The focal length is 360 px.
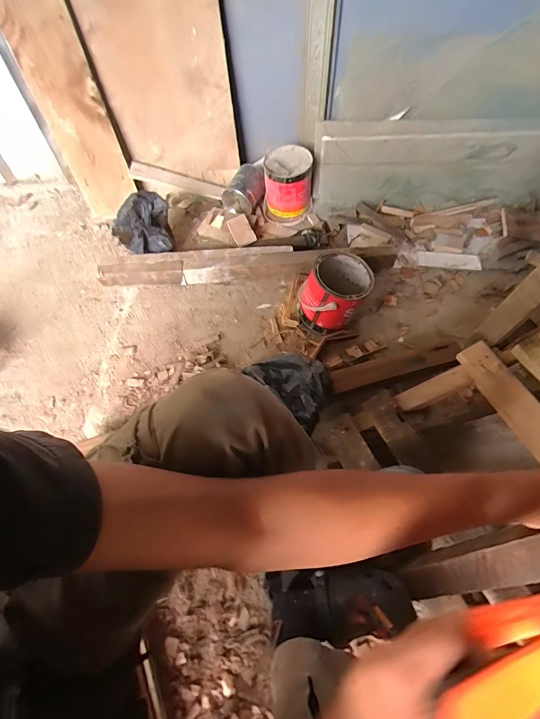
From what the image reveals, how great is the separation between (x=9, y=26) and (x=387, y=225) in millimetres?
1148

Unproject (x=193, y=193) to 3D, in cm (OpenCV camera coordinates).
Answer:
(-26.1, -56.4, 123.9)

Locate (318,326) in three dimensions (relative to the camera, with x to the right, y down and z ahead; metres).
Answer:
(0.128, -0.087, 0.951)

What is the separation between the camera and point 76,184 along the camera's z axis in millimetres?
1341

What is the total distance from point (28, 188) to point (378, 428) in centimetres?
161.9

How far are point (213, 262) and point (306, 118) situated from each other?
55.3 centimetres

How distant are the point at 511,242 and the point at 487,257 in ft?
0.27

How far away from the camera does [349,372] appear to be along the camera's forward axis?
0.87m

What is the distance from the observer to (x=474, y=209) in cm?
115.4

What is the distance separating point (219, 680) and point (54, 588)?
0.44m

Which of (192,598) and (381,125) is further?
(381,125)

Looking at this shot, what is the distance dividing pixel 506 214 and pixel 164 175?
110.4 cm

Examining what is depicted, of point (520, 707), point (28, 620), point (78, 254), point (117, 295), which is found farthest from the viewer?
point (78, 254)

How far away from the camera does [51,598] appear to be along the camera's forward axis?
1.176 feet

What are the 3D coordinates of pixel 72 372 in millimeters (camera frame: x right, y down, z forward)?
(-547, 36, 1007)

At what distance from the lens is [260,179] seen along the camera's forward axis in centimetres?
121.2

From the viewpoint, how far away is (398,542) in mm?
310

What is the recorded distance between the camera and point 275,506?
28.9cm

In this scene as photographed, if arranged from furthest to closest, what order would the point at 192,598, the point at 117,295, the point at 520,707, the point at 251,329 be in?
the point at 117,295 > the point at 251,329 > the point at 192,598 > the point at 520,707

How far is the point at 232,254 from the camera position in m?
1.06

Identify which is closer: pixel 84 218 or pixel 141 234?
pixel 141 234

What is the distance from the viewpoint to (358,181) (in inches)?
46.47
